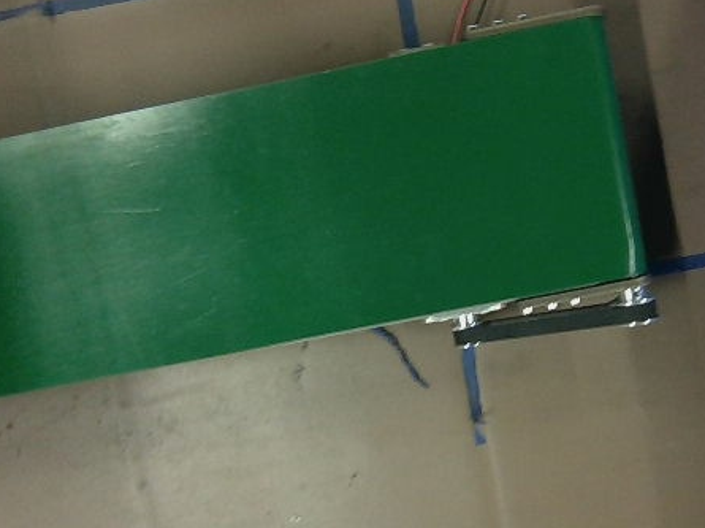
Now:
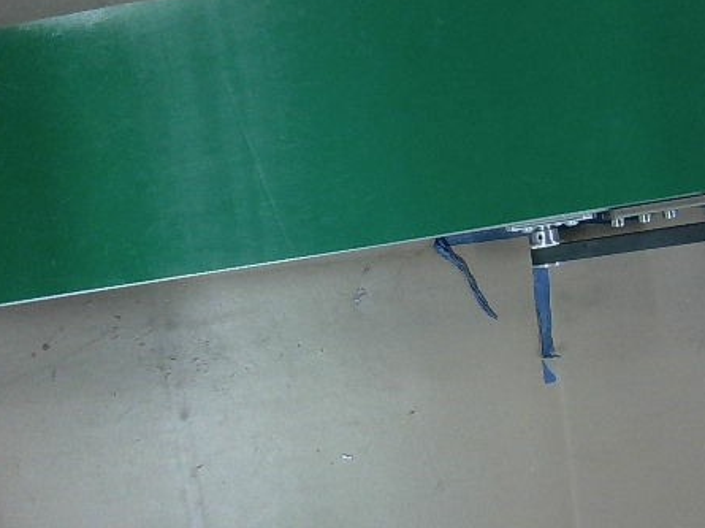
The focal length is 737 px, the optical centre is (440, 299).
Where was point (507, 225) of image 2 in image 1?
[424, 317]
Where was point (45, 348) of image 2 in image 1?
[9, 427]
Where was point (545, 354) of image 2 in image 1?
[475, 418]
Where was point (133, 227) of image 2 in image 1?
[80, 331]
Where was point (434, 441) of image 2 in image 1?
[376, 501]
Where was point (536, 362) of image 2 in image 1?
[467, 426]
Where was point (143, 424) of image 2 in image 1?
[106, 494]
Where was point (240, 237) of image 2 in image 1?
[178, 336]
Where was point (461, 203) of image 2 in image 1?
[381, 300]
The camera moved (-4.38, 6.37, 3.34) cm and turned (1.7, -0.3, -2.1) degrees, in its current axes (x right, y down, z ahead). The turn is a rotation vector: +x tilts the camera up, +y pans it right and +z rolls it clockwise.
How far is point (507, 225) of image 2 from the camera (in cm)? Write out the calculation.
In image 1: (424, 317)
Lens distortion: small
With the camera's turn undone = (424, 317) rotated by (-1.7, 0.3, 2.1) degrees = (427, 338)
Shift in y = 338 - 225 = 113 px
Pixels from centre = 338 - 299 = 39 px
Depth = (focal length * move down - pixels from centre * move ahead) / shift = (737 * 6.37 - 39 * 3.34) / 113 = (4694.69 - 130.26) / 113 = 4564.43 / 113 = 40.4 cm
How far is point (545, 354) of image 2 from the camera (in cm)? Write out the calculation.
In image 1: (475, 418)
Lens distortion: small
With the camera's turn undone = (475, 418) rotated by (-1.7, 0.3, 2.1) degrees = (474, 442)
Shift in y = 442 - 354 = 88 px
Pixels from centre = 442 - 299 = 143 px
Depth = (focal length * move down - pixels from centre * move ahead) / shift = (737 * 6.37 - 143 * 3.34) / 88 = (4694.69 - 477.62) / 88 = 4217.07 / 88 = 47.9 cm
